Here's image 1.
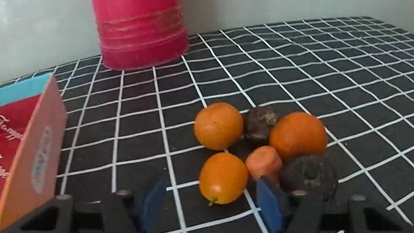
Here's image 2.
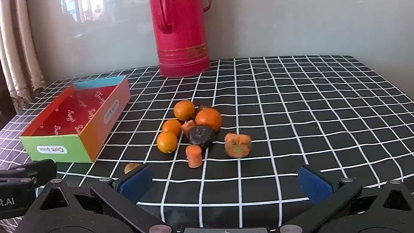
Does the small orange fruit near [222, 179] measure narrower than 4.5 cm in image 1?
Yes.

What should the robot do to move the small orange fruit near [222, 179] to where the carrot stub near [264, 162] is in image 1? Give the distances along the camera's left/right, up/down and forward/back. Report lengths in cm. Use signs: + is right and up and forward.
2.6, 0.8, 1.0

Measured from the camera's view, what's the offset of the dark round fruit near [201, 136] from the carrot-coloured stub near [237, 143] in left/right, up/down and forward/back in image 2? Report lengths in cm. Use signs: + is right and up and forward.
-4.8, 0.7, 3.1

